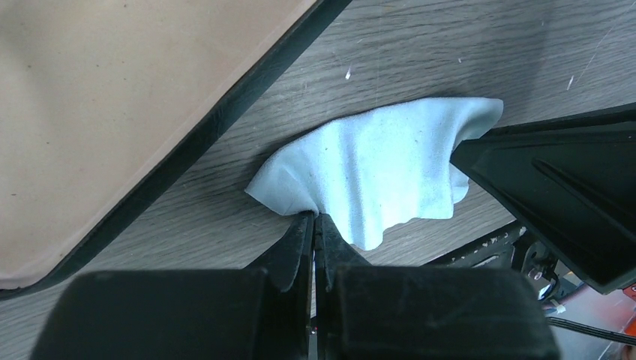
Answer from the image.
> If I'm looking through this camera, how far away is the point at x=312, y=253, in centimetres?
10.6 centimetres.
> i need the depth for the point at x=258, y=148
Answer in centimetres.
Approximately 12.7 centimetres.
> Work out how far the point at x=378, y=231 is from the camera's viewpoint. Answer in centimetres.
The point at x=378, y=231 sits about 17.2 centimetres away.
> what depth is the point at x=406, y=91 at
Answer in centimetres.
14.7 centimetres from the camera.
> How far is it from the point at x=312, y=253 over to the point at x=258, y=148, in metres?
About 0.047 metres, straight-line.
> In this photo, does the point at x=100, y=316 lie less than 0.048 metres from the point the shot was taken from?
yes
